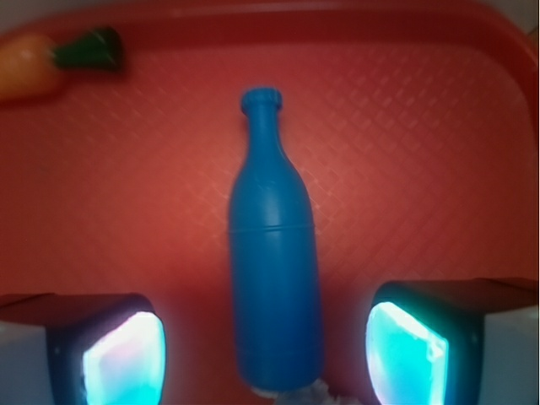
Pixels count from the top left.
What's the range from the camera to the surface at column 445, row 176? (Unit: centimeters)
Approximately 13.5 centimeters.
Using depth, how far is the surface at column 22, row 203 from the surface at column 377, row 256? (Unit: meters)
Approximately 0.183 meters.
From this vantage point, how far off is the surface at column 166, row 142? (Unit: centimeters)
Approximately 14.0 centimeters.
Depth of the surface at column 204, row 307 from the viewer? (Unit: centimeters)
Approximately 13.1 centimeters.
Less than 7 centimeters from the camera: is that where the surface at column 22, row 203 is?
No.
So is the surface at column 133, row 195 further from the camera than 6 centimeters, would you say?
Yes.
